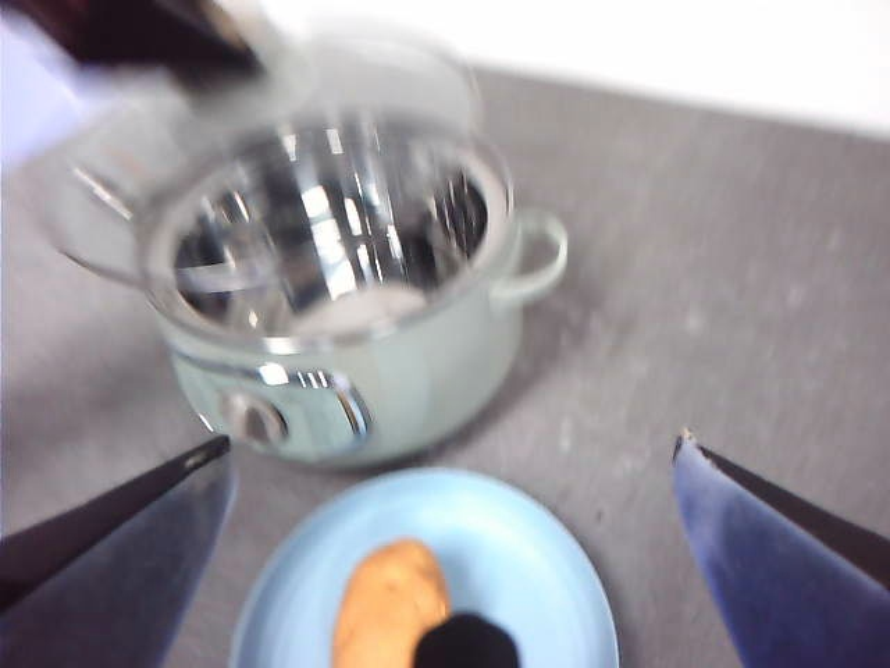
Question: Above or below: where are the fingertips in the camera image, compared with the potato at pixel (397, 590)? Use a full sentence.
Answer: In the camera image, the fingertips are above the potato at pixel (397, 590).

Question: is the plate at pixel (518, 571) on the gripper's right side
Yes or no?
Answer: Yes

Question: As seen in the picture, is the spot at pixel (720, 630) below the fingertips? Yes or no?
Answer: Yes.

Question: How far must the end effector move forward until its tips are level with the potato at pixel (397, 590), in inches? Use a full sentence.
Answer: Looking down the gripper's axis, the fingertips are behind the potato at pixel (397, 590) by 4.9 inches.

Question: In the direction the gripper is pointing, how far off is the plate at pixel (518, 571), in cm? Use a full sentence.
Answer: The axial distance from the jaws to the plate at pixel (518, 571) is 17.6 centimetres.

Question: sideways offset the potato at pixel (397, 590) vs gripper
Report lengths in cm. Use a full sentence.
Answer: The left/right displacement of the potato at pixel (397, 590) relative to the tool tip is 2.8 centimetres to the left.

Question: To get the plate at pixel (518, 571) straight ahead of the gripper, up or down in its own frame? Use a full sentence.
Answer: To aim directly at the plate at pixel (518, 571), the end effector must shift, in its own frame, down.

